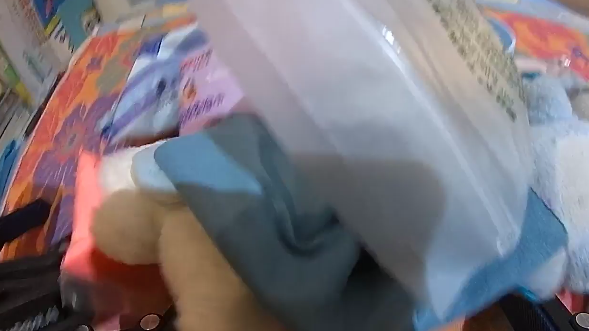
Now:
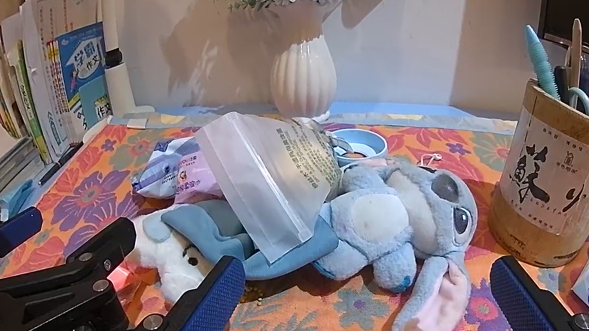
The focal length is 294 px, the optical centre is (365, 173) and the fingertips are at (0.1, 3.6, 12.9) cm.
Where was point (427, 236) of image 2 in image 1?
out of view
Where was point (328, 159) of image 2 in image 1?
[505, 54]
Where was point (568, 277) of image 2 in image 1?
out of view
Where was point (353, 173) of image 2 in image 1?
[538, 89]
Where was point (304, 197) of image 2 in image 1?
[501, 144]
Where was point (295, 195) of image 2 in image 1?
[486, 141]
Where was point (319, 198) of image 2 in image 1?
[525, 146]
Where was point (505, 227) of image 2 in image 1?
out of view
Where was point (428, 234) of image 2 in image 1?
out of view
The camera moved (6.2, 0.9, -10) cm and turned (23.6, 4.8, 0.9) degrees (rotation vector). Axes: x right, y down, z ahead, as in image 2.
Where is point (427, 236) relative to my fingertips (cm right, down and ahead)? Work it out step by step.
Same point in image 1: out of view, so can't triangulate
Depth ≈ 17.7 cm
Right of the camera ≈ 3.9 cm
Down from the camera ≈ 3.9 cm
From the fingertips = (right, down, depth) - fingertips = (3.9, 3.9, 17.7) - (0.1, 3.6, 12.9) = (3.8, 0.3, 4.8) cm
Between the fingers? no
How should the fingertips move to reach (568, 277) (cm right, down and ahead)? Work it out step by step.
Same point in image 1: out of view, so can't triangulate
Depth ≈ 17.9 cm
Right of the camera ≈ 15.9 cm
Down from the camera ≈ 8.1 cm
From the fingertips = (right, down, depth) - fingertips = (15.9, 8.1, 17.9) - (0.1, 3.6, 12.9) = (15.8, 4.5, 5.0) cm
Between the fingers? no
